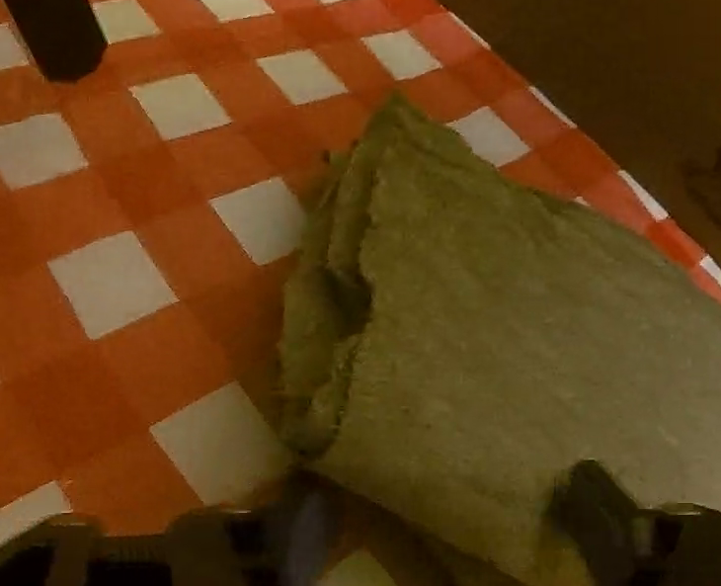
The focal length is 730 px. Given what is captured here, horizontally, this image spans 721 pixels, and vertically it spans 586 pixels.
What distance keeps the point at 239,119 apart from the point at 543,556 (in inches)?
6.71

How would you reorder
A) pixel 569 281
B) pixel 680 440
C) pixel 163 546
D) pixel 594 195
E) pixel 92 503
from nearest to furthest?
pixel 163 546 < pixel 92 503 < pixel 680 440 < pixel 569 281 < pixel 594 195

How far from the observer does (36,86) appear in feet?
0.724

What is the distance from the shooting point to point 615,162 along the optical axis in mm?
301

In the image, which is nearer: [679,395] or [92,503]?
[92,503]

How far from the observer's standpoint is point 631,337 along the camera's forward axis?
202mm

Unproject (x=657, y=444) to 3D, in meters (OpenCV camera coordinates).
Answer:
(0.076, 0.039, 0.176)

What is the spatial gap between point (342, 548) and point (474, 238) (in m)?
0.086

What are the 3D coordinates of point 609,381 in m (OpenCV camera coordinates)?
(0.065, 0.024, 0.186)

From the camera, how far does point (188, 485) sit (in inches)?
6.47

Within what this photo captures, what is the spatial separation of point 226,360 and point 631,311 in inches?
4.63

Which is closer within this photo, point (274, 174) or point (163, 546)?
point (163, 546)

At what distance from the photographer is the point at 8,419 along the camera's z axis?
0.158m

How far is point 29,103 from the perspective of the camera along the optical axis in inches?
8.51

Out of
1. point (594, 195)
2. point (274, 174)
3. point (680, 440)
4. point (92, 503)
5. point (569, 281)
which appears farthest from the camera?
point (594, 195)

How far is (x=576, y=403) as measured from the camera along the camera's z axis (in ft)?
0.575

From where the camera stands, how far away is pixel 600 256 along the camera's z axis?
218 millimetres

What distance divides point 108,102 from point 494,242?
133 mm

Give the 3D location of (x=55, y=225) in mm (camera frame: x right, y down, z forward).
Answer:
(-86, -19, 194)

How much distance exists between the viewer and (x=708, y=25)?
0.242 meters

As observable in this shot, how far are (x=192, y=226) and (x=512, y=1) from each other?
183 millimetres

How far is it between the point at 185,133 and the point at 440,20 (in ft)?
0.491

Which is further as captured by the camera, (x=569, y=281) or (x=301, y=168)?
(x=301, y=168)
